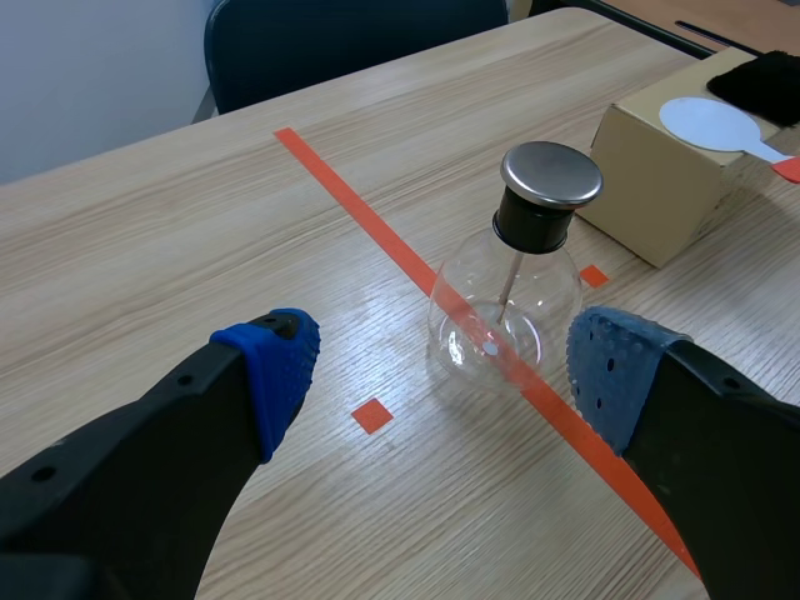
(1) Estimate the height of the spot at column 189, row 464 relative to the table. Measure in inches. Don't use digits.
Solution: eight inches
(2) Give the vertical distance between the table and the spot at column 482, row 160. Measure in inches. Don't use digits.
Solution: zero inches
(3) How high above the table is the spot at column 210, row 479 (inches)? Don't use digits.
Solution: eight inches
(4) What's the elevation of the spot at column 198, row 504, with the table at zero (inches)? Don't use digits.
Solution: eight inches
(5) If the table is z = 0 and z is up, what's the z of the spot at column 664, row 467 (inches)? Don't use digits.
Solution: eight inches
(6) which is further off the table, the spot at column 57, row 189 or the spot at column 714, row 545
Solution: the spot at column 714, row 545
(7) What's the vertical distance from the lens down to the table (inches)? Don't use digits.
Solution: twelve inches
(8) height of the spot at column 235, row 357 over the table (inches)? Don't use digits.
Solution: eight inches
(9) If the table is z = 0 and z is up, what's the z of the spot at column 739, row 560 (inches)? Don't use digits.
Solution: eight inches
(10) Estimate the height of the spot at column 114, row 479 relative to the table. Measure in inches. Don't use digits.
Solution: nine inches
